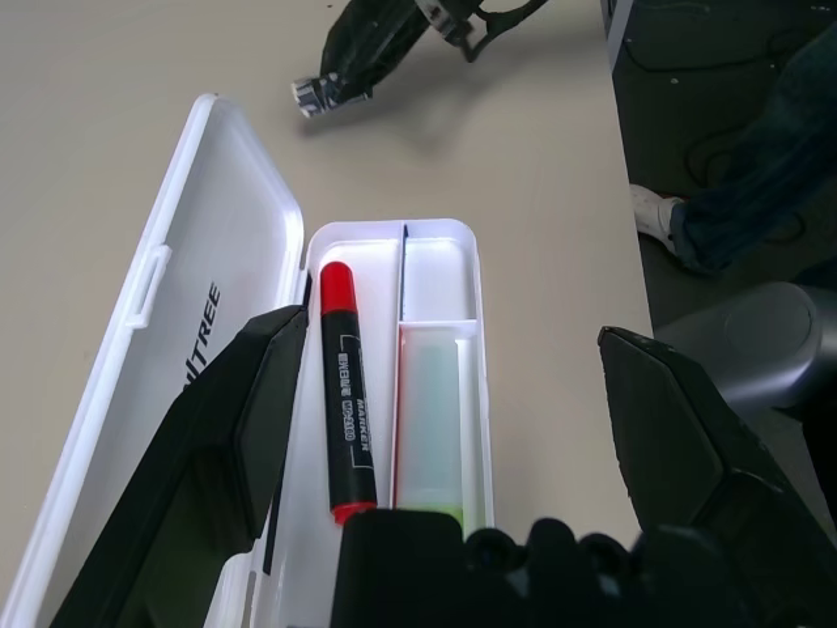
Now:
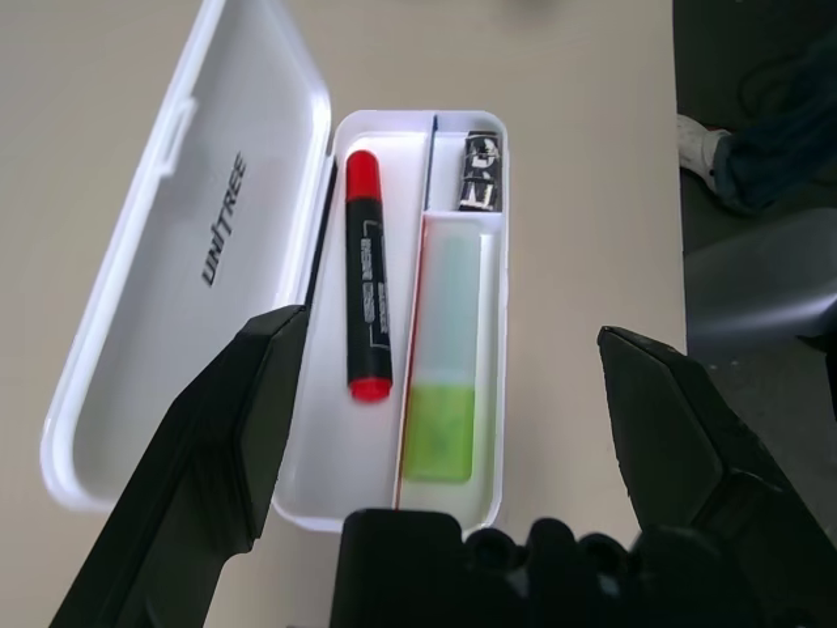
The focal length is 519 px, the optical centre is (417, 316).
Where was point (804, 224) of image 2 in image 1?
[764, 299]
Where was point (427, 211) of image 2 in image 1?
[402, 320]
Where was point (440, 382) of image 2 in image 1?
[425, 502]
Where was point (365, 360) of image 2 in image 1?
[348, 483]
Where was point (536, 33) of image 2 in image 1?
[496, 140]
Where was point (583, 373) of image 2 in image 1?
[571, 481]
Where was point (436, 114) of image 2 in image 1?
[405, 223]
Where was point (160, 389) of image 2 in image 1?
hidden
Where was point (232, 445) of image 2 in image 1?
on the gripper
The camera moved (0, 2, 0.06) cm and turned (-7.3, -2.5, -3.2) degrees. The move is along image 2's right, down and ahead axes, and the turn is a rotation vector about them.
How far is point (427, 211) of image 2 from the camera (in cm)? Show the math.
In image 1: (402, 320)
Lens distortion: small
Without the rotation = (402, 320) rotated by (7.3, 2.5, 3.2) degrees = (426, 253)
Parallax in y = 253 - 211 = 42 px
Pixels from centre = 253 - 316 = -63 px
Depth = (focal length * move down - pixels from centre * move ahead) / parallax = (519 * 2 - (-63) * 0.06) / 42 = (1038 - (-3.78)) / 42 = 1041.78 / 42 = 24.8 cm
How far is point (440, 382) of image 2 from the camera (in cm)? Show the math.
In image 1: (425, 502)
Lens distortion: small
Without the rotation = (425, 502) rotated by (7.3, 2.5, 3.2) degrees = (439, 431)
Parallax in y = 431 - 382 = 49 px
Pixels from centre = 431 - 316 = 115 px
Depth = (focal length * move down - pixels from centre * move ahead) / parallax = (519 * 2 - 115 * 0.06) / 49 = (1038 - 6.9) / 49 = 1031.1 / 49 = 21.0 cm
